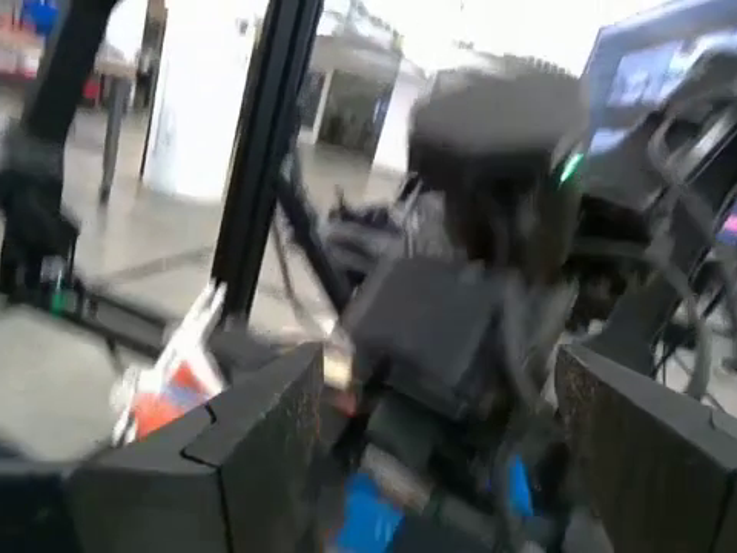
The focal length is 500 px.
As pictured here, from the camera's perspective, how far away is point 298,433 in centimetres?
8.7

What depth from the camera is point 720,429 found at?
0.065 m

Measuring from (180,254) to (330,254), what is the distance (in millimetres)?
2786

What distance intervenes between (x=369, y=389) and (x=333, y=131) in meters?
4.993

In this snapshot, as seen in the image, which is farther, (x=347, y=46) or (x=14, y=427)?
(x=347, y=46)

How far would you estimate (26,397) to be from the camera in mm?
1594

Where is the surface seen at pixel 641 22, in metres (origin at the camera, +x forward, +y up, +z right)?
(0.979, 0.514, 0.552)

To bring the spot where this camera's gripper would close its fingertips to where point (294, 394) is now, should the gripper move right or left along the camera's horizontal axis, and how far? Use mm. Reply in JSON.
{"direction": "left", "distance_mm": 28}

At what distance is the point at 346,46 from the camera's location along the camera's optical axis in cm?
470.9

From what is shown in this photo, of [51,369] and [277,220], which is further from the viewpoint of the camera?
[51,369]

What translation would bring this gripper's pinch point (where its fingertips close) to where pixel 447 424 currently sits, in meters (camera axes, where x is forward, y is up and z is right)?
(0.059, -0.031, 0.011)

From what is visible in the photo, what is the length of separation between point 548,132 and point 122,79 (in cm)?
398.4

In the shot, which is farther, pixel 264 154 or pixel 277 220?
pixel 277 220

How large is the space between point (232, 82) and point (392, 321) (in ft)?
13.493

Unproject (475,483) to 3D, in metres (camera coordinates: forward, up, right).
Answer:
(0.168, -0.070, 0.036)

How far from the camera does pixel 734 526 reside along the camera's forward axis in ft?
0.183

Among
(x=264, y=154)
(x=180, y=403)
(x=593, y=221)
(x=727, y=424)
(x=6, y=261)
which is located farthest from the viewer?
(x=6, y=261)

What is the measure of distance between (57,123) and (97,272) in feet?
7.159

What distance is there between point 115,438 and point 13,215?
27.8 centimetres

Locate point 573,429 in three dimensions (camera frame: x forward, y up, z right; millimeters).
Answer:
(94, -29, 40)

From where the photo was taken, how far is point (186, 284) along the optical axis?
2.652 meters

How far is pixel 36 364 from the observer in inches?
68.73

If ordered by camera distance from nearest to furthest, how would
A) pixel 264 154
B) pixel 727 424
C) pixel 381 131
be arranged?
pixel 727 424 → pixel 264 154 → pixel 381 131

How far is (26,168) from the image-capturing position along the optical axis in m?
0.517

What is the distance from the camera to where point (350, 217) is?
107.4cm

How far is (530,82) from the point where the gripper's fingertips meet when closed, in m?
0.107

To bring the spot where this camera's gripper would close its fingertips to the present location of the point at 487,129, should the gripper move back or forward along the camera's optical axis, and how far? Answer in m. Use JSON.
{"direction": "forward", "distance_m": 0.048}
